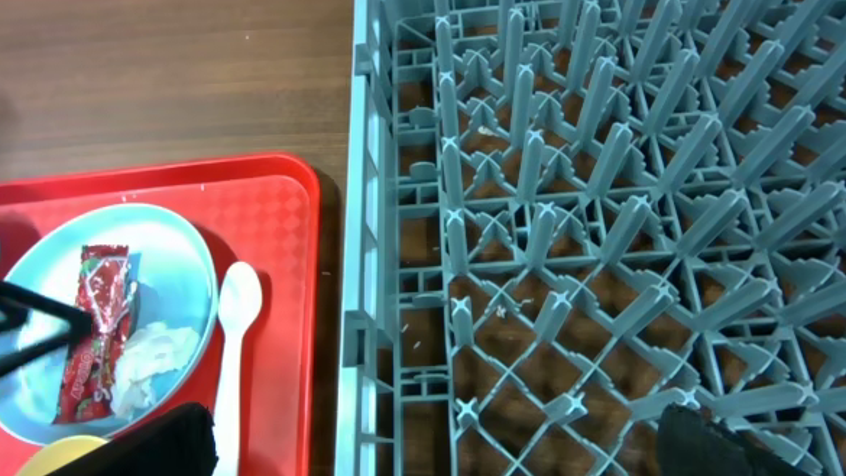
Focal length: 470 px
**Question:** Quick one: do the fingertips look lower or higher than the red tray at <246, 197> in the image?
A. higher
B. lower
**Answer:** B. lower

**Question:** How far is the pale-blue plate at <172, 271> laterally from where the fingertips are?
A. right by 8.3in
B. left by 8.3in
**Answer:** B. left by 8.3in

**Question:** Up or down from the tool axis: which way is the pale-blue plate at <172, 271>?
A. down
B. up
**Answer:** A. down

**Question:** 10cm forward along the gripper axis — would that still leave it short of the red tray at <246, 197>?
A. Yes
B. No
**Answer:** A. Yes

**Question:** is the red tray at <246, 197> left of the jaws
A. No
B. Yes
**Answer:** B. Yes

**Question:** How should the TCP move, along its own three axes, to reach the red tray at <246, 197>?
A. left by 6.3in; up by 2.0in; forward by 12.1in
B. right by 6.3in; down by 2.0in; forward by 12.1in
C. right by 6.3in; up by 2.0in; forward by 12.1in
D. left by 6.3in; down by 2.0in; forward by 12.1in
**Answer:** D. left by 6.3in; down by 2.0in; forward by 12.1in

